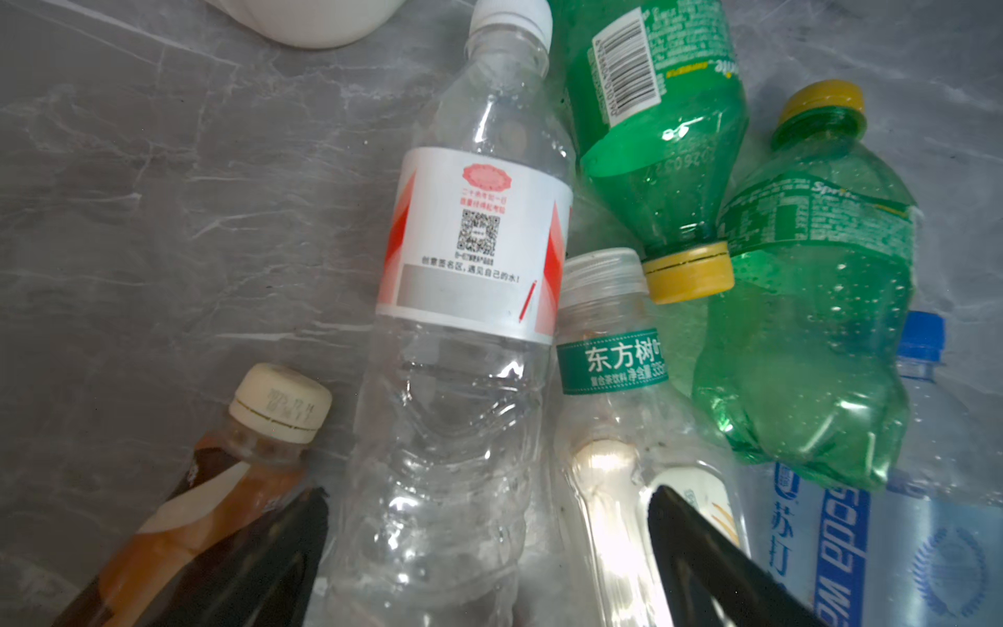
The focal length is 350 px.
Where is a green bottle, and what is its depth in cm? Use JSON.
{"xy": [799, 388], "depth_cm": 12.7}
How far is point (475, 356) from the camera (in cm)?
10.5
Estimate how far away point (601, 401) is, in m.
0.129
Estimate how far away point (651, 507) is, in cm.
9.7
